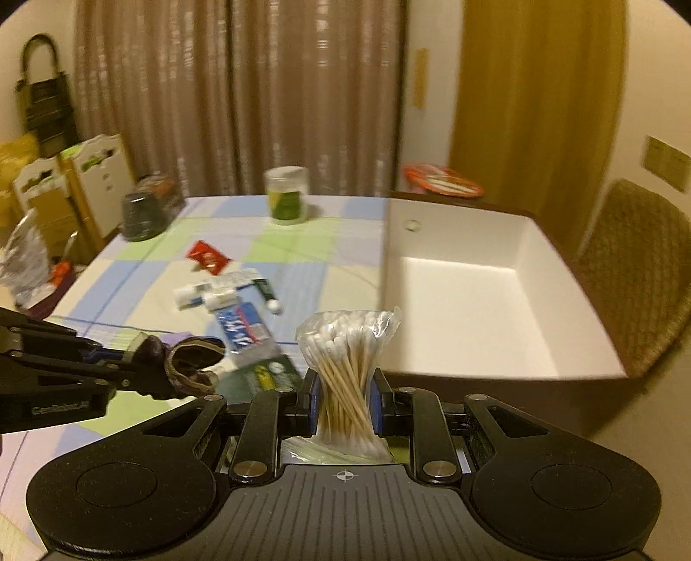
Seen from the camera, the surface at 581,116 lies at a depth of 22 inches.
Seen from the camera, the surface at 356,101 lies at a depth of 51 inches.
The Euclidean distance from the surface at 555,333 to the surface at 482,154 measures 20 inches.
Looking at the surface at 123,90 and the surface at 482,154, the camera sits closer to the surface at 482,154.
